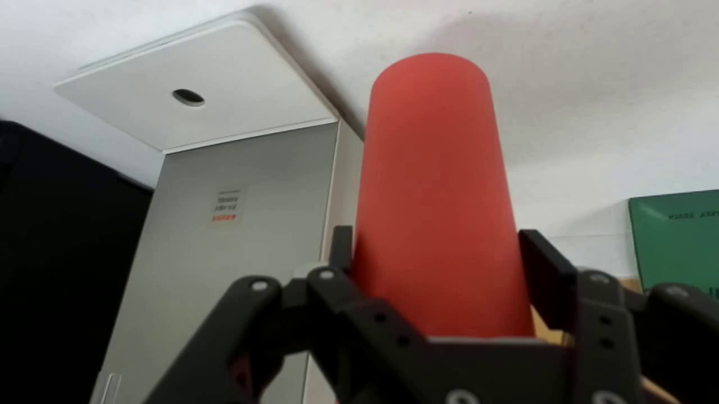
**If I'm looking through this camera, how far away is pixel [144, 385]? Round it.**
28 centimetres

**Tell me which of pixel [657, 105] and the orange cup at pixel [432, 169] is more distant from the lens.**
pixel [657, 105]

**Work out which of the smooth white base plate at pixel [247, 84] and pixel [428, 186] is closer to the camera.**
pixel [428, 186]

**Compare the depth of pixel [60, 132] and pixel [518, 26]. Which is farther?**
pixel [60, 132]

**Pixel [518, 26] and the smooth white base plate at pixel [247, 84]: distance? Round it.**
17 centimetres

